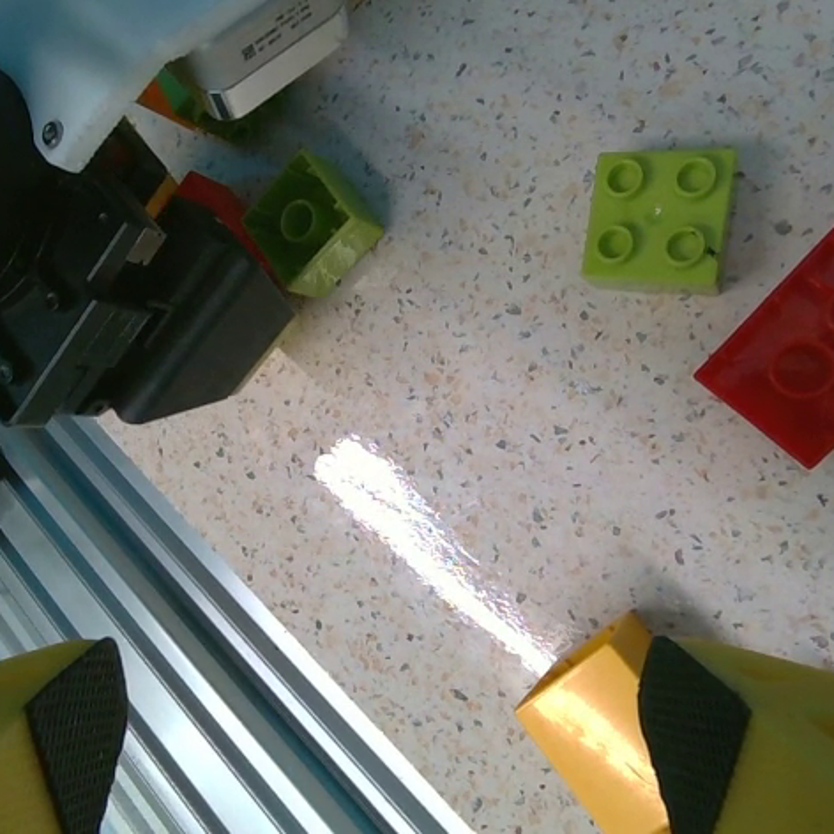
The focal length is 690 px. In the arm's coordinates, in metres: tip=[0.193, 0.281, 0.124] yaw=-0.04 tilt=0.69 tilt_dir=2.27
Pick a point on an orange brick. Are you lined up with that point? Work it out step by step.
Orange brick: at (582, 711)
Spot straight below the gripper: (581, 550)
Offset right in the picture ≈ 0.007 m
Offset up in the picture ≈ -0.033 m
Picture right, in the arm's axes = (cos(yaw), sin(yaw)) = (cos(-0.04), sin(-0.04)) = (0.999, -0.040)
Picture up, in the arm's axes = (-sin(yaw), cos(yaw)) = (0.040, 0.999)
Move = offset right · picture right + offset up · picture up = 0.007 · (0.999, -0.040) + (-0.033) · (0.040, 0.999) = (0.006, -0.033) m
Goal = tip + move = (0.193, 0.281) + (0.006, -0.033) = (0.199, 0.248) m
Distance to move = √(0.006² + (-0.033)²) = 0.034 m
Lined up (within 0.02 m)? 0.034 ≥ 0.02, so no
